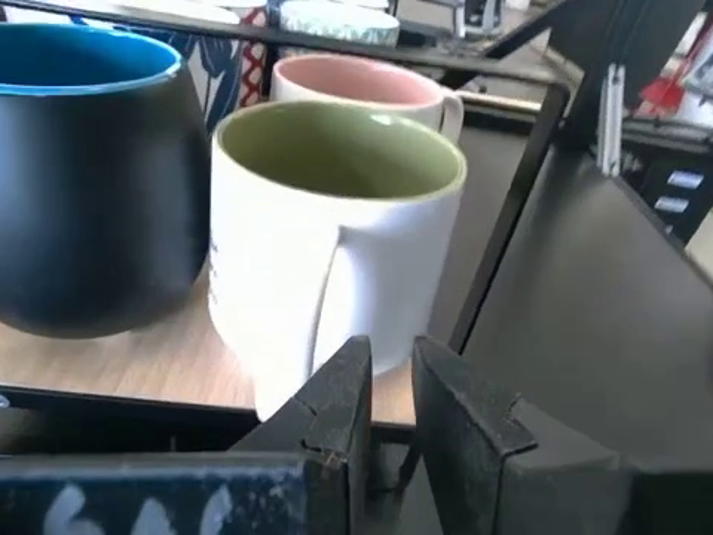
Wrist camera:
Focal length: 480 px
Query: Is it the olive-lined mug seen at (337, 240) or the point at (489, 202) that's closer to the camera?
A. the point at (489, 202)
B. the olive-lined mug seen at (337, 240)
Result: B
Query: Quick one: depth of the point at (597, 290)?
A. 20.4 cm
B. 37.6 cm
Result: B
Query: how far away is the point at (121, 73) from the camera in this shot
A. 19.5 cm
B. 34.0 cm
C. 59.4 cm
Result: A
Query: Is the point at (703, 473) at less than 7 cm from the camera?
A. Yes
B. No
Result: A
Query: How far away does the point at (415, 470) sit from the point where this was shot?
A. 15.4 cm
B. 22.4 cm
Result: B
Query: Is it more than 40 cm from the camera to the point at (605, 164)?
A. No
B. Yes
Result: B
